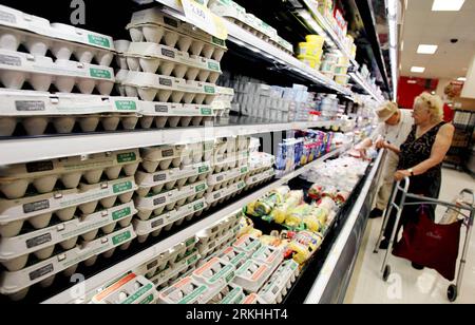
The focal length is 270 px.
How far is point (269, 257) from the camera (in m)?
1.35
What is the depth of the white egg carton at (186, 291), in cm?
96.8
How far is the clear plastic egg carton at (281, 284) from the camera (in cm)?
124.4
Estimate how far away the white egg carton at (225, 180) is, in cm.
122.0
